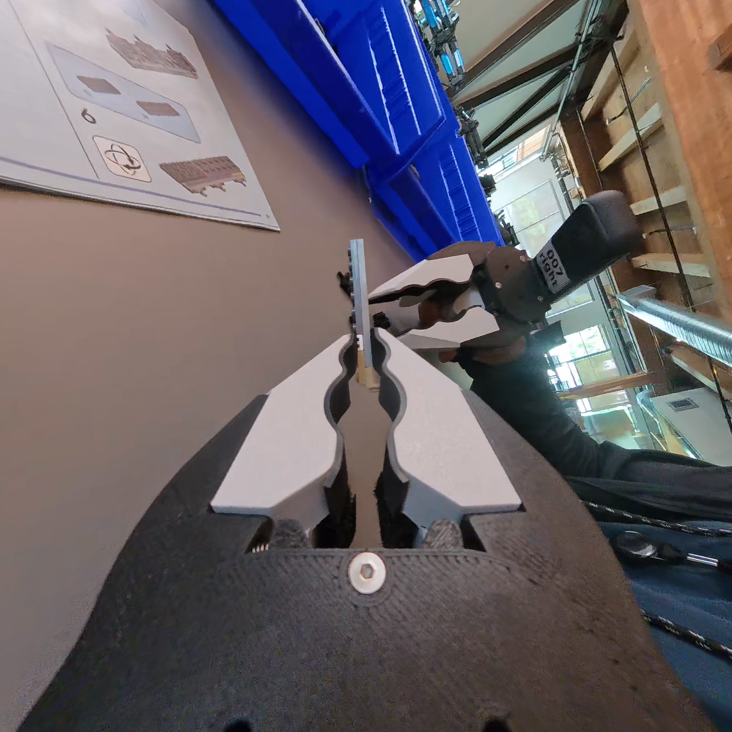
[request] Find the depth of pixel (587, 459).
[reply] Maybe 38.2 centimeters.
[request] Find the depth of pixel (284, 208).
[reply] Maybe 21.2 centimeters.
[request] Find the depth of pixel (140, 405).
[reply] Maybe 10.4 centimeters.
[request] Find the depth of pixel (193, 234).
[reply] Maybe 14.4 centimeters.
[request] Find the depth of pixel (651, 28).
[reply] Maybe 326.1 centimeters.
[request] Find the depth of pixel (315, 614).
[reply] Maybe 4.6 centimeters.
